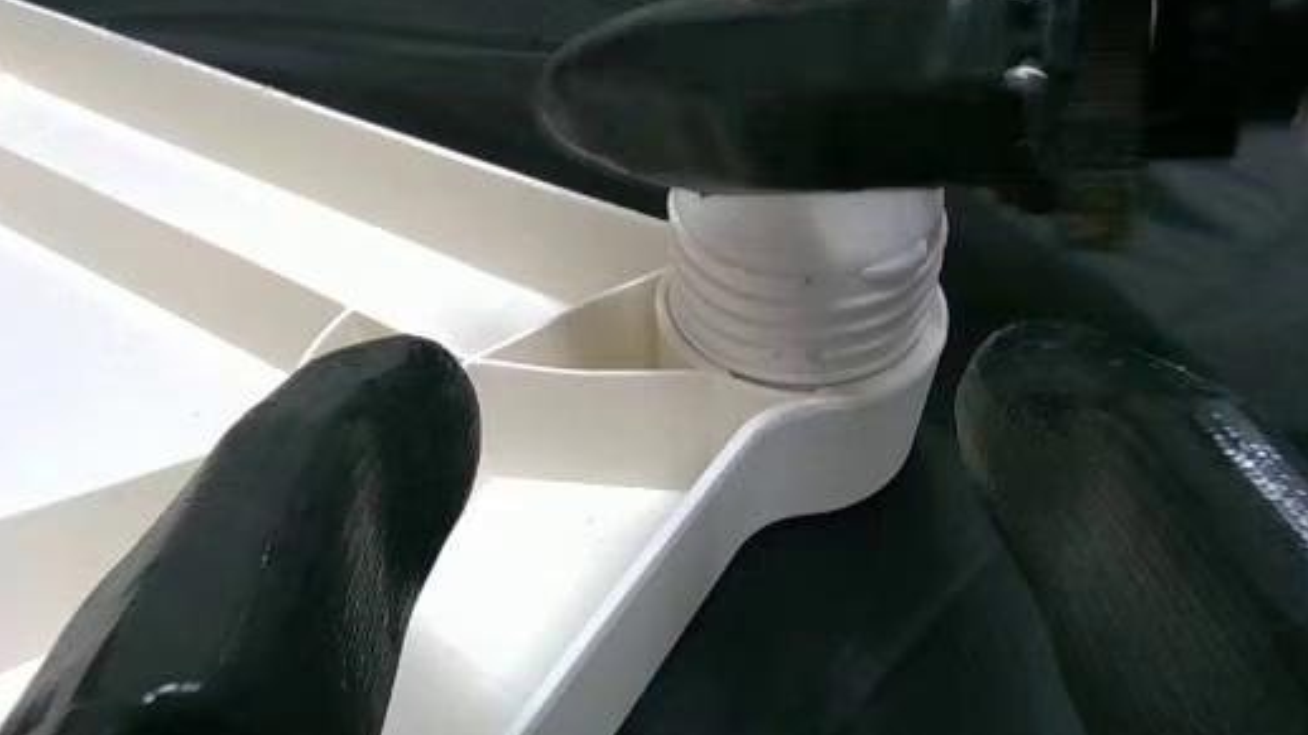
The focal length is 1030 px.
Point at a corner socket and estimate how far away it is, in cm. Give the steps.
Location: (799, 309)
Opposite edges: (657, 292), (940, 292)
Apparent size = 940 - 657 = 283 px
True size ≈ 5.1 cm
Distance from the camera = focal length × true size / apparent size = 1030 × 5.1 / 283 = 18.6 cm
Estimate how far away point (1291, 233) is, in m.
0.249
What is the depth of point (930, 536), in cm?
18.4
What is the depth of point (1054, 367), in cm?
8.5
